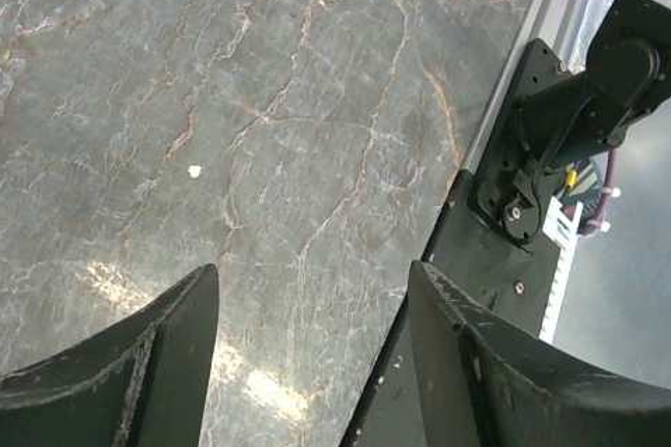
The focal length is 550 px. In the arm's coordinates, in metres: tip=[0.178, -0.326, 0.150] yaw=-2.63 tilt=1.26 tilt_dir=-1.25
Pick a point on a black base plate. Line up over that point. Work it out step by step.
Black base plate: pixel (481, 234)
Spot straight below the gripper: (166, 329)
Gap right in the picture ≈ 0.220 m
Gap up in the picture ≈ 0.078 m
Picture right, in the arm's axes = (cos(yaw), sin(yaw)) = (cos(-2.63), sin(-2.63)) = (-0.872, -0.490)
Picture up, in the arm's axes = (-sin(yaw), cos(yaw)) = (0.490, -0.872)
Move = gap right × picture right + gap up × picture up = 0.220 × (-0.872, -0.490) + 0.078 × (0.490, -0.872) = (-0.154, -0.176) m
Target = tip + move = (0.178, -0.326) + (-0.154, -0.176) = (0.024, -0.502) m
Distance to move = √((-0.154)² + (-0.176)²) = 0.234 m
Lined up before moving (within 0.02 m)? 0.234 ≥ 0.02, so no
